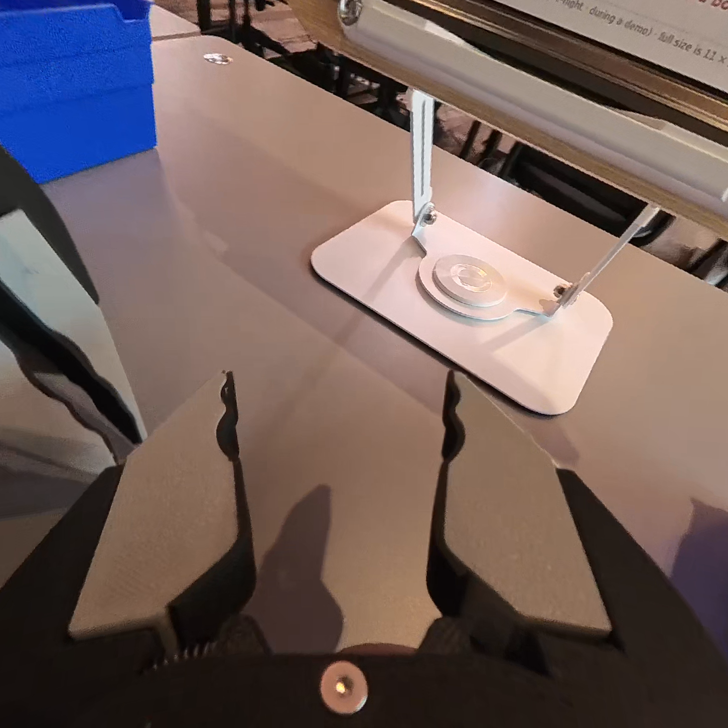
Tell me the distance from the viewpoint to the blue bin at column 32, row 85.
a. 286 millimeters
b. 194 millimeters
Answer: a
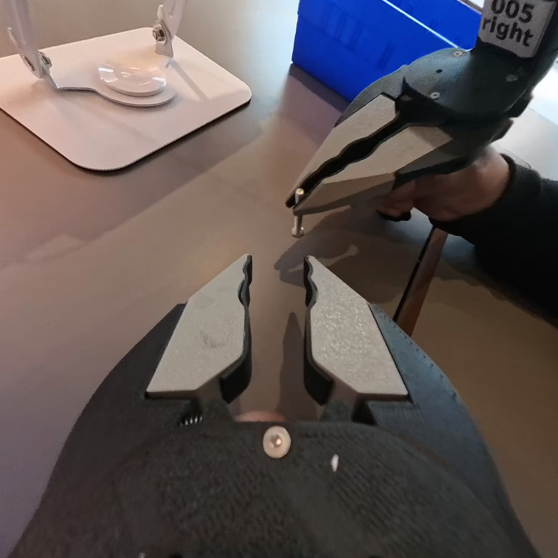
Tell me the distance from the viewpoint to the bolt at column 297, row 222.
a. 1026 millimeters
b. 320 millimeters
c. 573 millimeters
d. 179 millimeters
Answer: d
